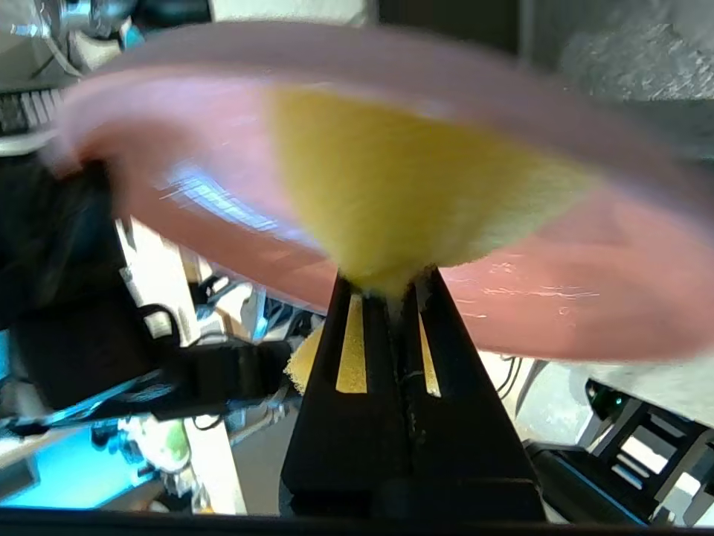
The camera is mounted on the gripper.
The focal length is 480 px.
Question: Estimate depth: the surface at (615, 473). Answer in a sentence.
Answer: The camera's distance to the surface at (615, 473) comes out to 32.5 inches.

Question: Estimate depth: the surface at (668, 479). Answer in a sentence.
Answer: The camera's distance to the surface at (668, 479) comes out to 32.4 inches.

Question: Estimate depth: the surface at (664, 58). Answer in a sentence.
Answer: The camera's distance to the surface at (664, 58) comes out to 18.2 inches.

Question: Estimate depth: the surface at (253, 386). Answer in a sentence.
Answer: The camera's distance to the surface at (253, 386) comes out to 21.5 inches.

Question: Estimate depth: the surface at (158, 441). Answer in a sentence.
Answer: The camera's distance to the surface at (158, 441) comes out to 61.8 inches.

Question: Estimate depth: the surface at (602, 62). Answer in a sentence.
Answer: The camera's distance to the surface at (602, 62) comes out to 19.7 inches.

